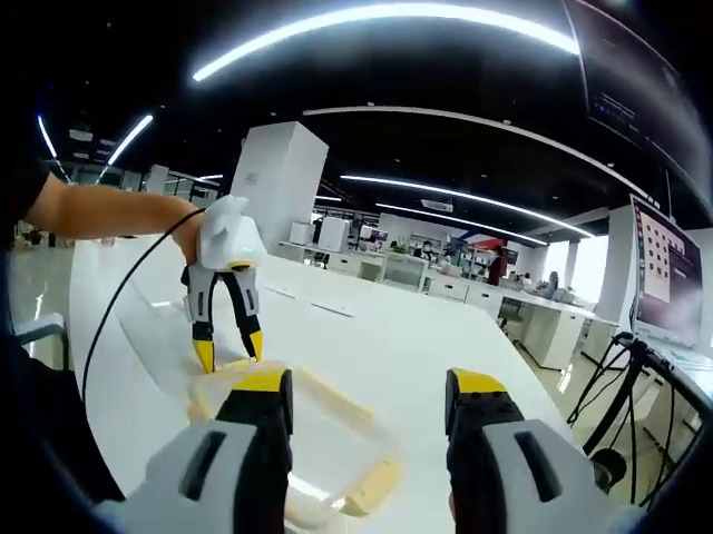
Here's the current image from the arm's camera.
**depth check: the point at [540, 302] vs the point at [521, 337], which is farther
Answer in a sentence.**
In this photo, of the point at [540, 302] and the point at [521, 337], the more distant one is the point at [521, 337].

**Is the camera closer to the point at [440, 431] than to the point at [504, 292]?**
yes

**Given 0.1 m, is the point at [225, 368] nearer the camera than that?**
no

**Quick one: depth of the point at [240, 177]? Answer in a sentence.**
The point at [240, 177] lies at roughly 3.21 m from the camera.

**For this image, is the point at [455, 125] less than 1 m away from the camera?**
no

